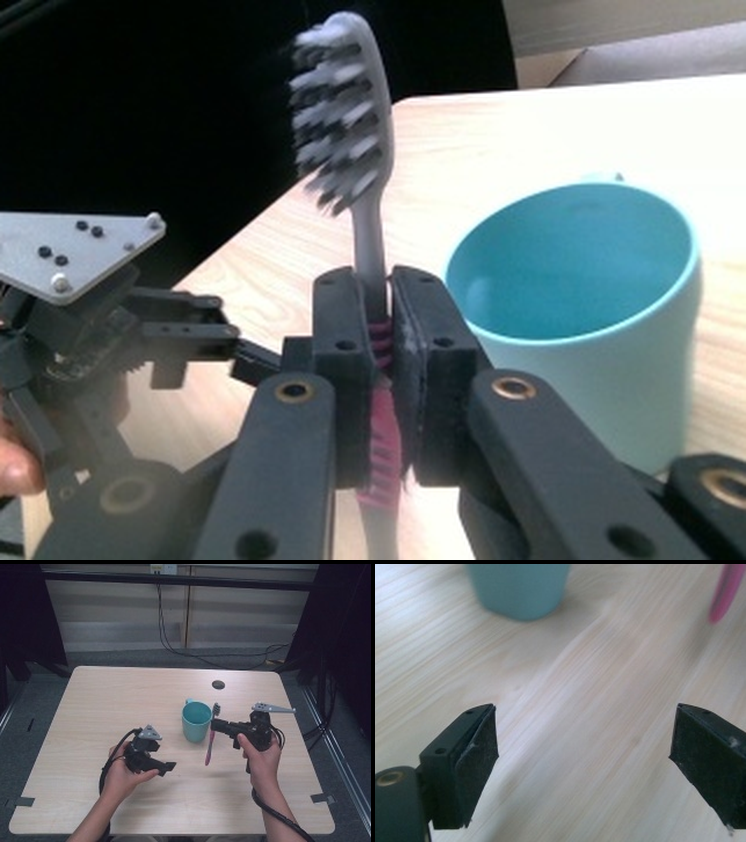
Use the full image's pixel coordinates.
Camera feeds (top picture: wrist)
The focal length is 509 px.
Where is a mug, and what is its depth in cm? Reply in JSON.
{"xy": [579, 316], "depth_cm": 24.0}
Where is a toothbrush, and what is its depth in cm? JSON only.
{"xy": [348, 129], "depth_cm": 8.6}
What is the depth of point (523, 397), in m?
0.067
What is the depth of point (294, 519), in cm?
4.9
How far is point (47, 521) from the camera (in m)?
0.378
